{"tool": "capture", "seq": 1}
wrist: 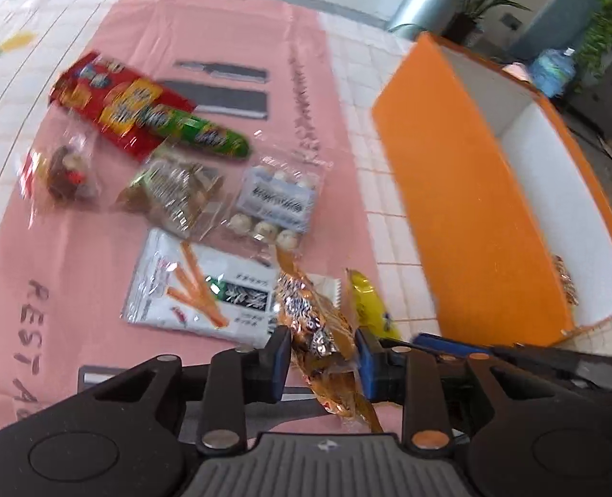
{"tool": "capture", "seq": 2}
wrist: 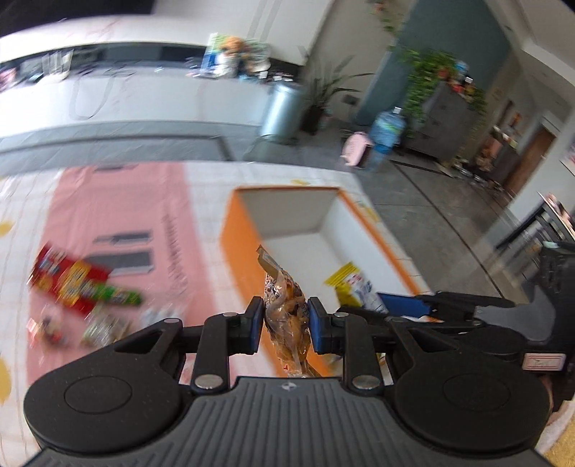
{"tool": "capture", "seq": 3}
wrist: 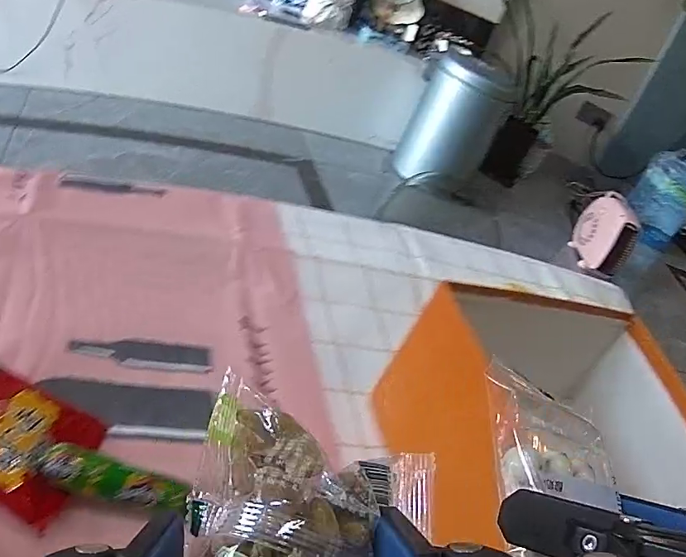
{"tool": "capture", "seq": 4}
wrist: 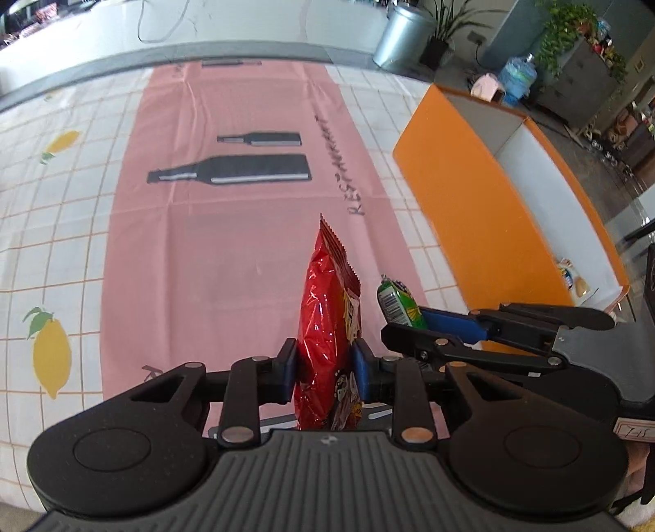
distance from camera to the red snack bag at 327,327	12.4 centimetres
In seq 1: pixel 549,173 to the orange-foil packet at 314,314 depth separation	23.6 centimetres
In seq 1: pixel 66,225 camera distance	21.2 centimetres
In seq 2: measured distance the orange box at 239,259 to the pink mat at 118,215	24.6 centimetres
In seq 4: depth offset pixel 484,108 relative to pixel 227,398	25.4 centimetres
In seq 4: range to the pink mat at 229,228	26.9 centimetres
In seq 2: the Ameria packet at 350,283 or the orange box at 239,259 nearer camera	The Ameria packet
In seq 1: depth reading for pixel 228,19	39.1 centimetres
